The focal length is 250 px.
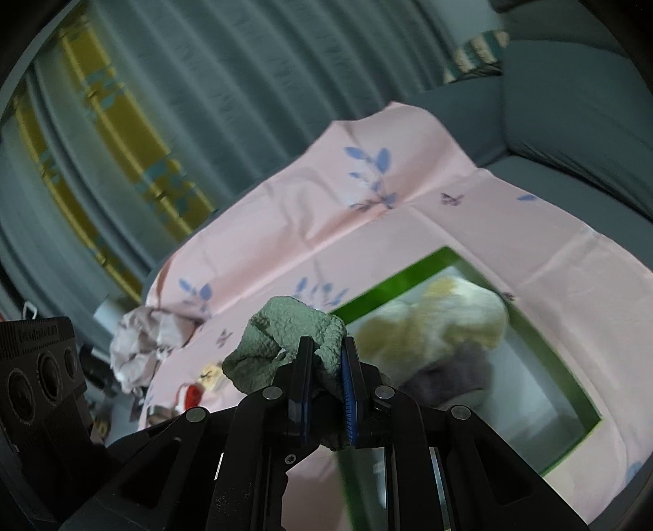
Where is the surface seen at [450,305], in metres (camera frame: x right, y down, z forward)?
(0.121, 0.025, 0.218)

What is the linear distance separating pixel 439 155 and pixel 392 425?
0.627 m

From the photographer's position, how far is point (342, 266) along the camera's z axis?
1.608ft

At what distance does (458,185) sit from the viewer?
1.594 ft

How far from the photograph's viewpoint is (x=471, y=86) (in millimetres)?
498

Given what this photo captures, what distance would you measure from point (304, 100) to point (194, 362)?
985mm

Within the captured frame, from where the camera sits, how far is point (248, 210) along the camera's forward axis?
60.9cm

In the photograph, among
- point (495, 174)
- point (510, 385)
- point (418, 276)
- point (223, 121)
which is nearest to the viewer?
point (510, 385)

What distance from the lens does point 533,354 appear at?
0.550 feet

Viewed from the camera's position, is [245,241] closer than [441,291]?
No

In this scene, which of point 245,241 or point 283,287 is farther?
point 245,241

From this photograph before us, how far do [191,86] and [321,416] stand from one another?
1.155 m

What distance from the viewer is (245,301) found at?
0.616 m

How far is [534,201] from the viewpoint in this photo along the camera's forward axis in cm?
34.0

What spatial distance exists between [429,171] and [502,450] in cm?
60.9

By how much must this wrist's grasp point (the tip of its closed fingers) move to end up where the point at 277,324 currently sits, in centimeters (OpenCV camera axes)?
(-2.6, -1.2, 0.2)

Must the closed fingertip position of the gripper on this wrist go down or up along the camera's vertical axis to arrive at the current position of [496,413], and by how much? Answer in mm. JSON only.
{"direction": "down", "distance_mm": 94}

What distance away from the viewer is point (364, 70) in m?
0.765

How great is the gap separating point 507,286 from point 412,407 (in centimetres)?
29.5

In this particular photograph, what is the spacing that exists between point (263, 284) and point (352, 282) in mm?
289

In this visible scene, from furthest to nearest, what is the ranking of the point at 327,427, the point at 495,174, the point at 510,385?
the point at 495,174
the point at 510,385
the point at 327,427

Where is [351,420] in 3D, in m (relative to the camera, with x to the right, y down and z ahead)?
(0.009, 0.046, 0.072)

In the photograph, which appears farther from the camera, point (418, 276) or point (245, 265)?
point (245, 265)

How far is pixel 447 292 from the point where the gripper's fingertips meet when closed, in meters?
0.165

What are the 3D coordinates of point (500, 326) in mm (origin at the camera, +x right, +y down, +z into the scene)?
(169, 45, 195)

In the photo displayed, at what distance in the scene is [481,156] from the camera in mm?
525

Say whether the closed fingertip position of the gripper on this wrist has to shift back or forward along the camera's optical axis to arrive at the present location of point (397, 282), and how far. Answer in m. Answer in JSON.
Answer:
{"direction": "forward", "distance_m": 0.171}
